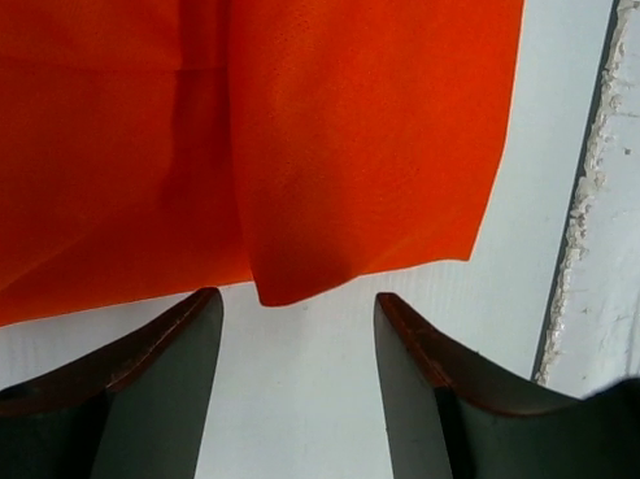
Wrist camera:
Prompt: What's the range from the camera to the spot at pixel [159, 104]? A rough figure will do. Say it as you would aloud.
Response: Sixteen centimetres

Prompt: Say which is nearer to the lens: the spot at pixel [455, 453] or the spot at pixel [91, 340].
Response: The spot at pixel [455, 453]

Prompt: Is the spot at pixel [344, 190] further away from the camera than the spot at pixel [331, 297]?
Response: No

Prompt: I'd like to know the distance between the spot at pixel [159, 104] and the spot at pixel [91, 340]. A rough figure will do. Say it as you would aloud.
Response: Nine centimetres

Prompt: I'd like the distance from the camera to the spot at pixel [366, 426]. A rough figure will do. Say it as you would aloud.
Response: Twenty-seven centimetres

